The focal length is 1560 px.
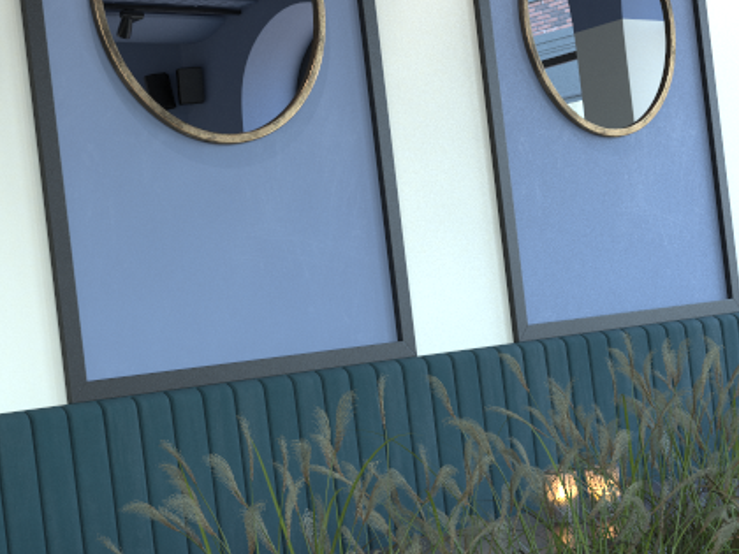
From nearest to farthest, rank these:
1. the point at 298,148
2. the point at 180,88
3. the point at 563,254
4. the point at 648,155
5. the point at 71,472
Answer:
the point at 71,472
the point at 180,88
the point at 298,148
the point at 563,254
the point at 648,155

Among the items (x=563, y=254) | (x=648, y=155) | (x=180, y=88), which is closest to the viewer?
(x=180, y=88)

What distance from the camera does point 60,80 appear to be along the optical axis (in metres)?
4.22

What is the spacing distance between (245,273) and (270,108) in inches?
20.3

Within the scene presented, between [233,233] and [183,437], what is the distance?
65cm

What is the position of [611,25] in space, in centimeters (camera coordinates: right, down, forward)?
(88, -92, 586)

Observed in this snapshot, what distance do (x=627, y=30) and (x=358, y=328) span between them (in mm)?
1791

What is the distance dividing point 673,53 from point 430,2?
1260 mm

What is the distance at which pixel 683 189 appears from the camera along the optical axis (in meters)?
6.08

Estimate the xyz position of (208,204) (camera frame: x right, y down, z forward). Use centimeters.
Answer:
(-47, -21, 452)

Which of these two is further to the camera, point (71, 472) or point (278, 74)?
point (278, 74)

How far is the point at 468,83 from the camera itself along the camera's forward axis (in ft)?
17.5

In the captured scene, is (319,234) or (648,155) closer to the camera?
(319,234)

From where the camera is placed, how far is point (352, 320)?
486 centimetres

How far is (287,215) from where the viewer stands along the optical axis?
4724mm

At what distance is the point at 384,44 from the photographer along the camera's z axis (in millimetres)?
5074

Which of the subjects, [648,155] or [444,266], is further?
[648,155]

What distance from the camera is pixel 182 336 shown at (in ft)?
14.5

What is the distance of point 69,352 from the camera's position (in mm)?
4121

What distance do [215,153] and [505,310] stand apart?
1284 millimetres

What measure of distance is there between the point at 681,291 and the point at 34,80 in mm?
2844

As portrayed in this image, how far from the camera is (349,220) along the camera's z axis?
489 cm

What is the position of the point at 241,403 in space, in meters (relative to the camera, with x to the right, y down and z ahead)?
(-0.36, 0.36, 4.43)
